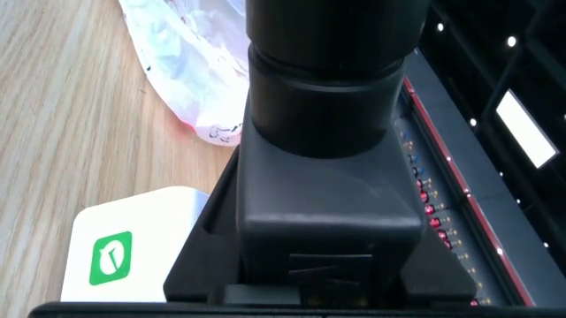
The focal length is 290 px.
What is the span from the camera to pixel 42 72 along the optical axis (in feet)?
0.471

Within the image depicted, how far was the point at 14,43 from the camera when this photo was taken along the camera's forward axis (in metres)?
0.135

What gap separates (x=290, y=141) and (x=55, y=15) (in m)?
0.182

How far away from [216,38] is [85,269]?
1.253 ft

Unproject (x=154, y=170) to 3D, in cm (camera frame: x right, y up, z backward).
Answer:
(-8.9, -0.7, -19.8)

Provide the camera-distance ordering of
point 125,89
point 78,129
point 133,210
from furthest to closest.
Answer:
point 125,89
point 78,129
point 133,210

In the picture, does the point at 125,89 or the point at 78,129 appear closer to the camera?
the point at 78,129

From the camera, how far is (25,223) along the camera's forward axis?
113 millimetres

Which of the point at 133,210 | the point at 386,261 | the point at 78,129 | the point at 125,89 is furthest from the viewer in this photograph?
the point at 125,89

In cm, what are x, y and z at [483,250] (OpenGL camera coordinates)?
(122.8, -55.8, -177.0)

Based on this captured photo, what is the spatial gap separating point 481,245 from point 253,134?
2.174m

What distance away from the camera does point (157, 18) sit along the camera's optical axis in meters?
0.205

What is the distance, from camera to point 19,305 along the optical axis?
0.102 meters

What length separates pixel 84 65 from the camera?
17.1cm

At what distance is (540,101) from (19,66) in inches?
176.22

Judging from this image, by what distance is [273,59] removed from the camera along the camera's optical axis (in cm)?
6.0

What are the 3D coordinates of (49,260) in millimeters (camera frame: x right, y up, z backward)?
(-94, -41, -116)

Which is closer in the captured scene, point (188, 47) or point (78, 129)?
point (78, 129)

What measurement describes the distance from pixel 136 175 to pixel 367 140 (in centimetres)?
15.8

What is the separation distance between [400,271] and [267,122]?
0.049 metres

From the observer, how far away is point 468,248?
179.7 centimetres

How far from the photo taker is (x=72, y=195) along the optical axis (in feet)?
0.445
